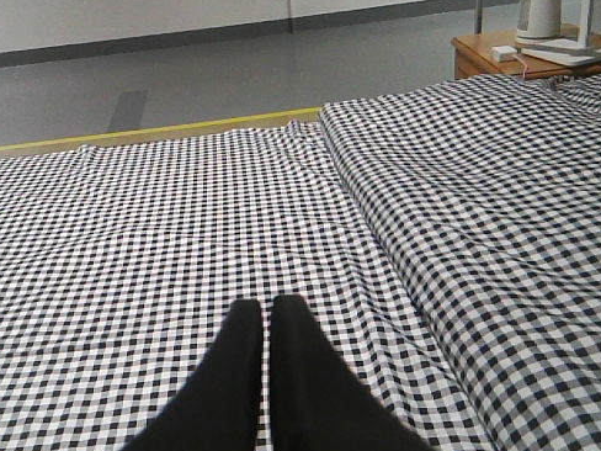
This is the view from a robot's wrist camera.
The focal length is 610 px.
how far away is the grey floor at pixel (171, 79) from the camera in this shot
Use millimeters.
Estimated at 3688 millimetres.

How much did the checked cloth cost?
The photo can't tell us

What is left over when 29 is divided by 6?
The remainder is 5.

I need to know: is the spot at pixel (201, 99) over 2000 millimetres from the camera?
yes

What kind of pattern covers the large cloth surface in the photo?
Black and white checks

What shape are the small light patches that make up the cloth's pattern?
They are small squares.

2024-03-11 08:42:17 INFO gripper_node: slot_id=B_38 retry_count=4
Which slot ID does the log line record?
The log line records the slot ID B_38.

